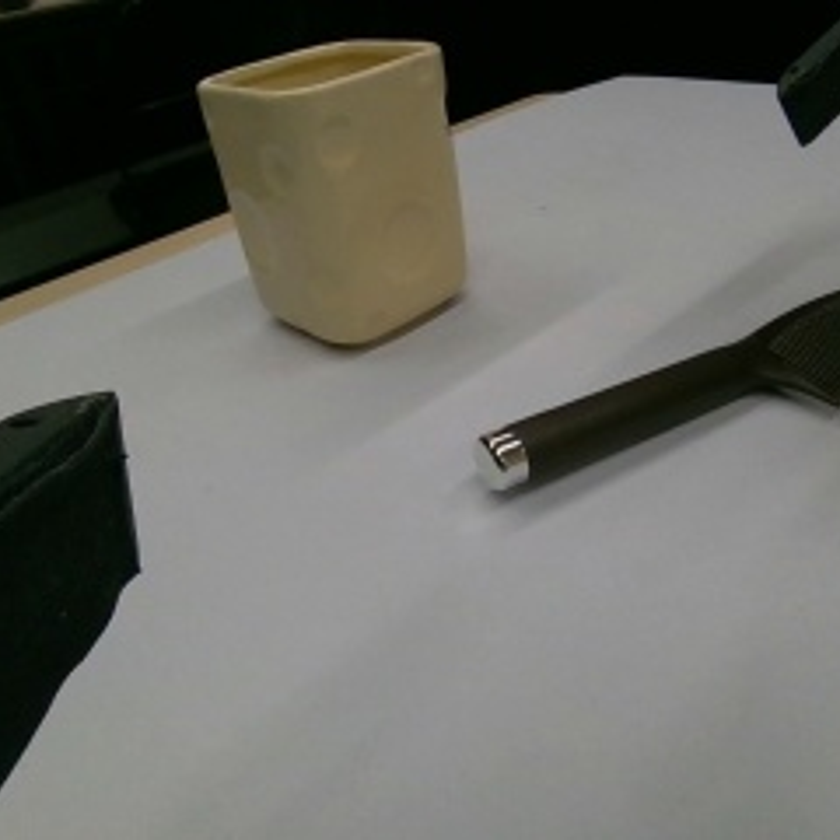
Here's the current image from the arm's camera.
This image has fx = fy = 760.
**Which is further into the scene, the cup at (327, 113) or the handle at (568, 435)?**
The cup is further.

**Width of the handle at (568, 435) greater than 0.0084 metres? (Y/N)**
Y

